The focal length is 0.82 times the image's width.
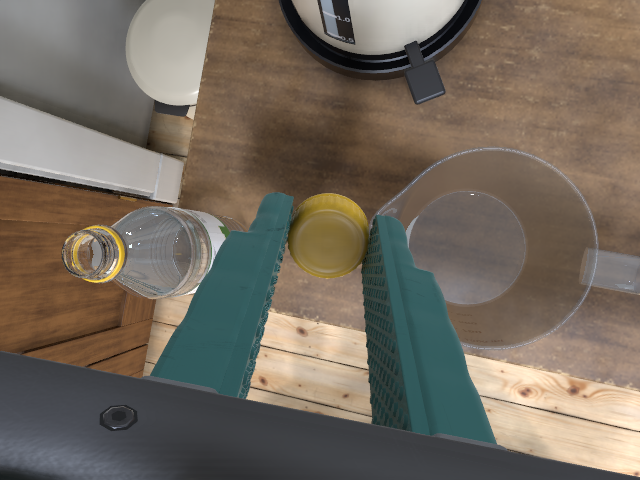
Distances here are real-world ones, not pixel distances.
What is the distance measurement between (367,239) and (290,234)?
0.094 feet

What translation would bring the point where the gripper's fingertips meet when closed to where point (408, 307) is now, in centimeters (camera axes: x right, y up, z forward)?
(2.0, -2.0, -7.1)

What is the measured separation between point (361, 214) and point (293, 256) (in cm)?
3.0

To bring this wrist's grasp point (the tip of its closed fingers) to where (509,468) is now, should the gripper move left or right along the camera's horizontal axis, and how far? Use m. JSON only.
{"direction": "right", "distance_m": 0.024}

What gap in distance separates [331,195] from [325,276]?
3.1 cm

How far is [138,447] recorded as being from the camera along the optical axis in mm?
66

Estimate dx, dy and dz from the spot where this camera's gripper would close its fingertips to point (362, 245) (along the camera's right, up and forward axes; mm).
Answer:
(12, -5, -11)

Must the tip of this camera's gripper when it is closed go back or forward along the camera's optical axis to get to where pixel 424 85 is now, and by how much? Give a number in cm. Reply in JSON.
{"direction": "forward", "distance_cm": 21.4}

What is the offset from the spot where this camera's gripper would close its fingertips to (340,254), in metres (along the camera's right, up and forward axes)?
(0.004, -0.008, -0.008)

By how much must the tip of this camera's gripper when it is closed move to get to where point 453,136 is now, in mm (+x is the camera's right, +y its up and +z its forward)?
(111, 86, 249)

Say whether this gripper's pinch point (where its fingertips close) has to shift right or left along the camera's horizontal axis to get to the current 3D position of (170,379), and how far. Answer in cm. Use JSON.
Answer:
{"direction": "left", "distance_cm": 3.0}

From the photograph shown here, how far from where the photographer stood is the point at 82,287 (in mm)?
1136

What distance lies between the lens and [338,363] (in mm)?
1381

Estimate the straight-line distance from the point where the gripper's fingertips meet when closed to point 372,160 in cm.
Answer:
27.3

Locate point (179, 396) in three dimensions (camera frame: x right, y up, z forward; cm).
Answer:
(-2.0, -2.2, 7.5)

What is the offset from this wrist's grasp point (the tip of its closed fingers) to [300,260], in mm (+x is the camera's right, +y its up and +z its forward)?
(-11, -10, -7)

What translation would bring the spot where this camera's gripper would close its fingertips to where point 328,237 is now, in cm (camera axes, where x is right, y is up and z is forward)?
(0.0, -0.2, -1.1)

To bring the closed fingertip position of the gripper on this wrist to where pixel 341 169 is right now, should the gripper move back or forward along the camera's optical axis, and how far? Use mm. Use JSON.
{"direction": "forward", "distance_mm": 266}

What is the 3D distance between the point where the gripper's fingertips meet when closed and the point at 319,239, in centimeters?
1.1

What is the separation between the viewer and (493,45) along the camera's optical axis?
1.485ft
